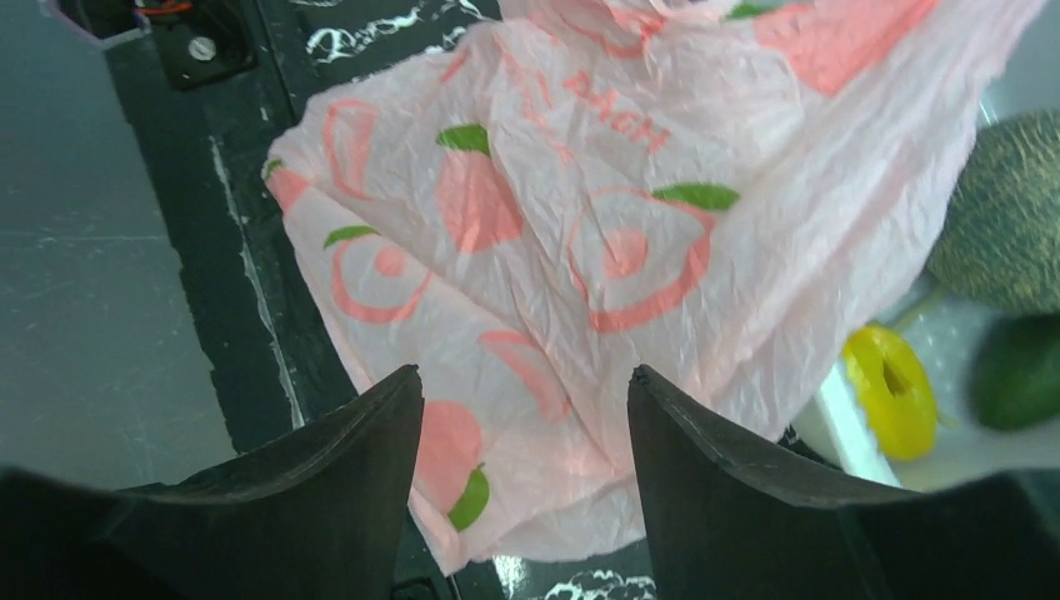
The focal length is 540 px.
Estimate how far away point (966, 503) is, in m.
0.038
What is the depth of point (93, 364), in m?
0.406
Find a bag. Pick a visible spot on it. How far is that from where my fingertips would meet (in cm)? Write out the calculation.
Where the fingertips would meet: at (524, 375), depth ~ 14.9 cm
Bag: at (600, 238), depth ~ 25.5 cm
Forward = object depth - fingertip depth = 25.5 - 14.9 = 10.6 cm
Right of the fingertips ~ 3.5 cm
Down from the fingertips ~ -5.1 cm
Total distance = sqrt(forward**2 + right**2 + down**2) = sqrt(10.6**2 + 3.5**2 + (-5.1)**2) = 12.3 cm
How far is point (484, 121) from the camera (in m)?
0.279
